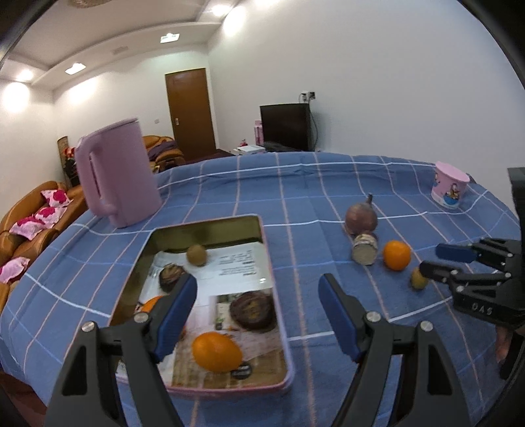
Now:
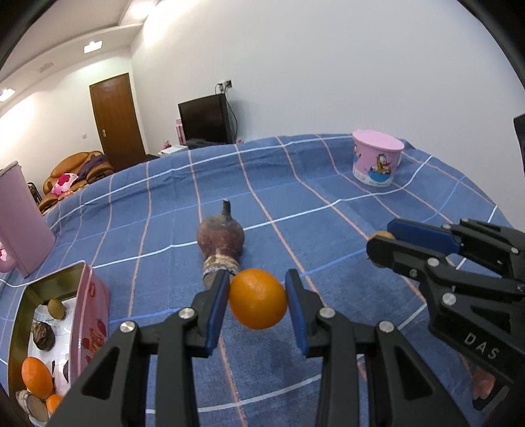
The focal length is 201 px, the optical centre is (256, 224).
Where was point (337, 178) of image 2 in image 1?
[421, 197]
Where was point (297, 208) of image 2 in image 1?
[400, 212]
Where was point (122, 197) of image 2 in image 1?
[250, 176]
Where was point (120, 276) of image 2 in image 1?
[272, 236]
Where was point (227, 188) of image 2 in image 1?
[345, 188]
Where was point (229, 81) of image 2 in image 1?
[312, 93]
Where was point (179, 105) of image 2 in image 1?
[261, 107]
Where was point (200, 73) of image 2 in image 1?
[283, 80]
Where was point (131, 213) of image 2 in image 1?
[262, 192]
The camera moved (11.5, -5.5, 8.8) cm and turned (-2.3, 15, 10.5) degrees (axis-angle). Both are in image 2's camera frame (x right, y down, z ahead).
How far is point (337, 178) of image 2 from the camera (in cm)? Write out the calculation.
Same point in image 1: (421, 197)
Lens distortion: too large to triangulate
Depth by eye ~ 34.0 cm
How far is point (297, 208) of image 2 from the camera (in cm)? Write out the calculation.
Same point in image 1: (400, 212)
Lens distortion: too large to triangulate
Depth by eye ~ 27.4 cm
